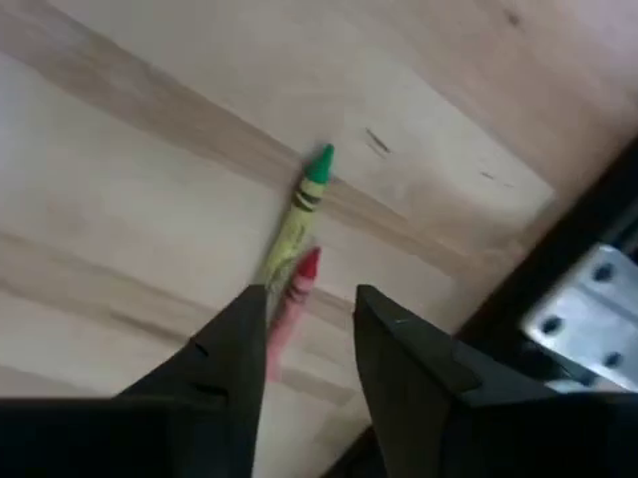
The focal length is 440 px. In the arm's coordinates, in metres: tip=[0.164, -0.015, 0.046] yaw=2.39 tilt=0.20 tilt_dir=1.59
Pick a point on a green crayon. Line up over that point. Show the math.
Green crayon: pixel (301, 221)
Where the gripper would land: (283, 211)
Offset right in the image ~ 0.005 m
Offset up in the image ~ -0.002 m
Image right, in the arm's axes = (cos(yaw), sin(yaw)) = (cos(2.39), sin(2.39)) = (-0.731, 0.683)
Image up, in the arm's axes = (-sin(yaw), cos(yaw)) = (-0.683, -0.731)
Move = offset right * image right + offset up * image up = 0.005 * (-0.731, 0.683) + (-0.002) * (-0.683, -0.731) = (-0.002, 0.005) m
Goal = tip + move = (0.164, -0.015) + (-0.002, 0.005) = (0.162, -0.010) m
Distance to move = sqrt((-0.002)**2 + 0.005**2) = 0.005 m
Lined up before the move (within 0.02 m)? 0.005 < 0.02, so yes
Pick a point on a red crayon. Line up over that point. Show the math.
Red crayon: pixel (293, 302)
Where the gripper would land: (283, 211)
Offset right in the image ~ 0.004 m
Offset up in the image ~ -0.040 m
Image right, in the arm's axes = (cos(yaw), sin(yaw)) = (cos(2.39), sin(2.39)) = (-0.731, 0.683)
Image up, in the arm's axes = (-sin(yaw), cos(yaw)) = (-0.683, -0.731)
Move = offset right * image right + offset up * image up = 0.004 * (-0.731, 0.683) + (-0.040) * (-0.683, -0.731) = (0.024, 0.032) m
Goal = tip + move = (0.164, -0.015) + (0.024, 0.032) = (0.188, 0.017) m
Distance to move = sqrt(0.024**2 + 0.032**2) = 0.040 m
Lined up before the move (within 0.02 m)? 0.040 >= 0.02, so no
